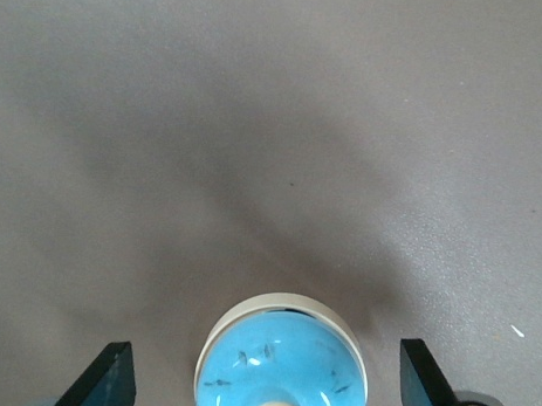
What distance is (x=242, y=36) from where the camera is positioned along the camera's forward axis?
0.17 meters

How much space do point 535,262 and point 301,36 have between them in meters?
0.12

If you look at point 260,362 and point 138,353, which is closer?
point 260,362

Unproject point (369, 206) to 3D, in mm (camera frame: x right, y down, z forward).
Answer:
(38, 1, 173)

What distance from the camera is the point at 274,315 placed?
152mm

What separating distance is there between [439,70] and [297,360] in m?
0.12

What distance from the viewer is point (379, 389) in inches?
6.95

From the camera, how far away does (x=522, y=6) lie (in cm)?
16.4

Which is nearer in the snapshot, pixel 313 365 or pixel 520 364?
pixel 313 365

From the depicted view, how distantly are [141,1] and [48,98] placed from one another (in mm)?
53

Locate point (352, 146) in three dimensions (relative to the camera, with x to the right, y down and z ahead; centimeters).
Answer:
(3.2, -2.2, 17.2)

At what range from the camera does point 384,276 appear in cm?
17.4

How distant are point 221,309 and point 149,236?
0.132 feet

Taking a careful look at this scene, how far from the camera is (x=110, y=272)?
0.18m

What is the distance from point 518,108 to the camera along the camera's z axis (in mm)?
166

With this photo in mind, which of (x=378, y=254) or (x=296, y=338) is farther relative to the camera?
(x=378, y=254)

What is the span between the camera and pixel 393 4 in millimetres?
168

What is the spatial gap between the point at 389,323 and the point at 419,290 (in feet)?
0.06

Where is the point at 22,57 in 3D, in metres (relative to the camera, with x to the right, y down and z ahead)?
(-0.098, -0.058, 0.182)

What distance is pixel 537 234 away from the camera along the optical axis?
0.17 metres

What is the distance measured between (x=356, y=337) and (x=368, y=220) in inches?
1.80
